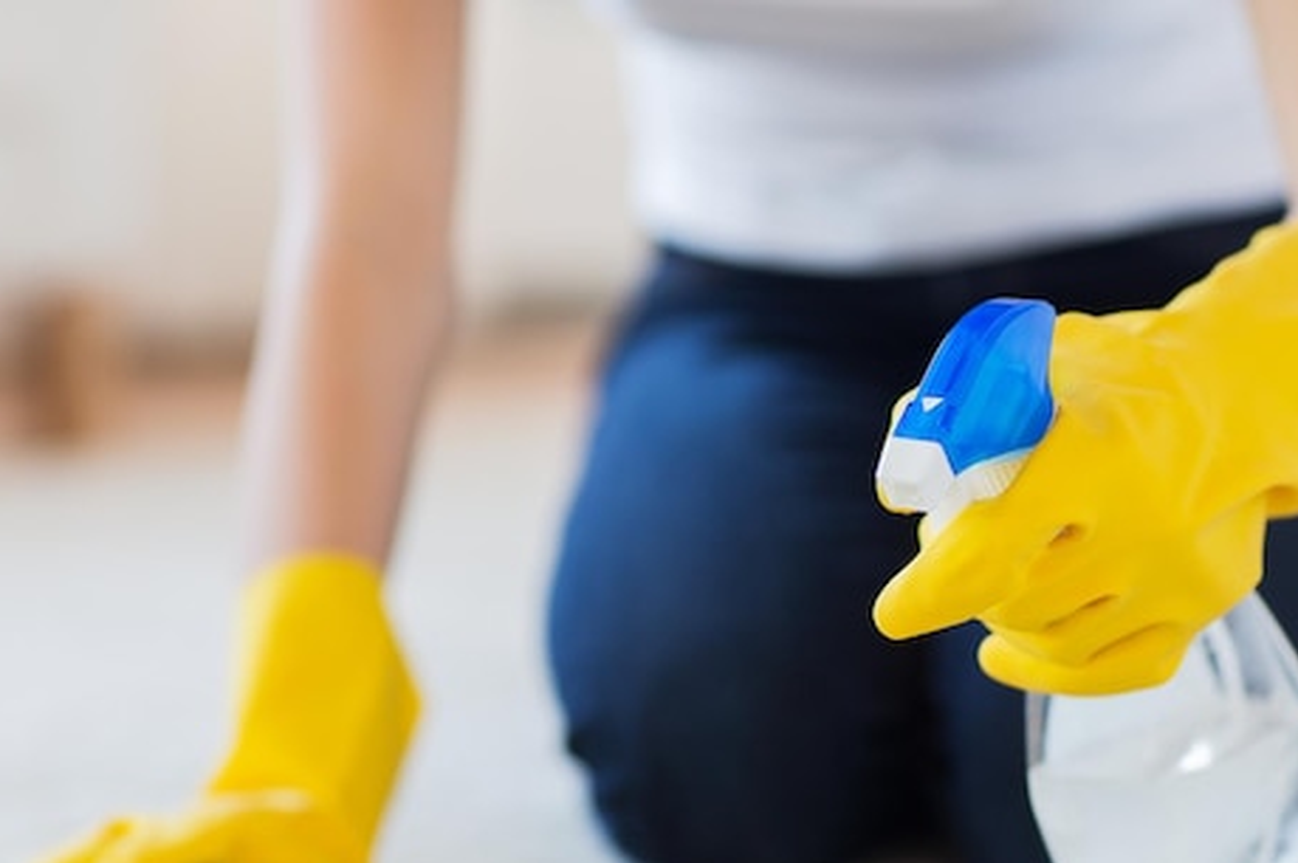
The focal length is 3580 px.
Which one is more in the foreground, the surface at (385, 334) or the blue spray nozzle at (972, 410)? the blue spray nozzle at (972, 410)
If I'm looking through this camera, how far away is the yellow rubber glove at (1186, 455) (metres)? roughly 1.223 m
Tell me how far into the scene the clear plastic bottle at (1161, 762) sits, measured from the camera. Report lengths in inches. roughly 55.9 in
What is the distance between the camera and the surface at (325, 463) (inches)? roughly 62.9 in
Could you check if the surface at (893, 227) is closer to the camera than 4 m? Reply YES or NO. YES
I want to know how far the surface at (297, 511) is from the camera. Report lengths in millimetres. roughly 1586 mm
